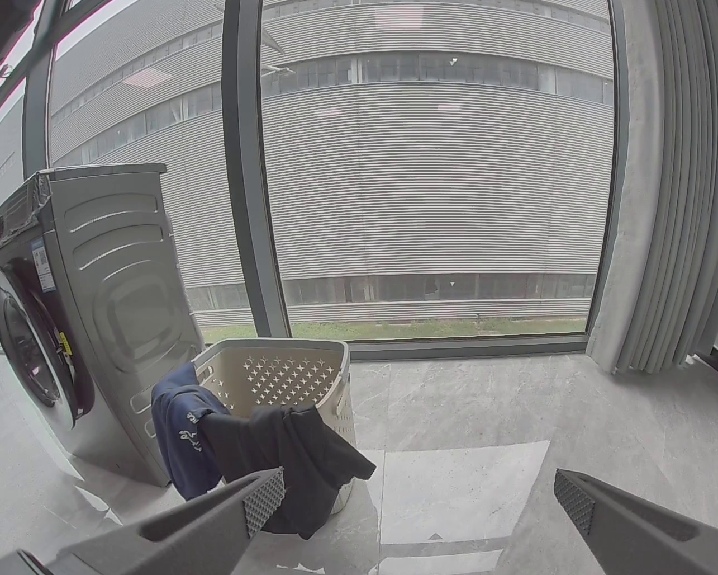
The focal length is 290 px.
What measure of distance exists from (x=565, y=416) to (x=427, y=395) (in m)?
0.489

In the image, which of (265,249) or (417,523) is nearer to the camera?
(417,523)

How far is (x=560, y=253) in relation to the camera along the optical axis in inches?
42.07

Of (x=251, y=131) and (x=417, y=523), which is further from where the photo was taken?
(x=251, y=131)

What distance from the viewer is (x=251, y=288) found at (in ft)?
3.677

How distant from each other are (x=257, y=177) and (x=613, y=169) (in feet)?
4.743

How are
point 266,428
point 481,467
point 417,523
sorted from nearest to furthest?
point 266,428, point 417,523, point 481,467

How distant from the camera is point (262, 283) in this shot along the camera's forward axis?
3.711 feet

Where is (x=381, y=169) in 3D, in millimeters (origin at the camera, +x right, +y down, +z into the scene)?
(77, -449, 1081)

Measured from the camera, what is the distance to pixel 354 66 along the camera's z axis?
972 mm

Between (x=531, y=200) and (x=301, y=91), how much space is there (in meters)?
0.988

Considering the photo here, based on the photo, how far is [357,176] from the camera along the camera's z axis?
1.101m

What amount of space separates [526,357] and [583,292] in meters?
0.424

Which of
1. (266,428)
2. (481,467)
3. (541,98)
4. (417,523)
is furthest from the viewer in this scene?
(541,98)

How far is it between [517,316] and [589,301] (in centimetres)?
38.5

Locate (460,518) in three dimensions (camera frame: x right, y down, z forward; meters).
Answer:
(0.215, 0.524, 0.509)

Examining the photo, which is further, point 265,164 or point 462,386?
point 265,164

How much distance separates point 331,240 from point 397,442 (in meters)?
0.796

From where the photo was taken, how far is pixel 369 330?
1.294 meters

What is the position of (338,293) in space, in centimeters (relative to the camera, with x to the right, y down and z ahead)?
(-8.9, 2.7, 125.9)

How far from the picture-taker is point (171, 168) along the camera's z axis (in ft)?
3.770

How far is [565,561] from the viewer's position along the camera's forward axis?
337 mm

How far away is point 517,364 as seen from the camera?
1069mm
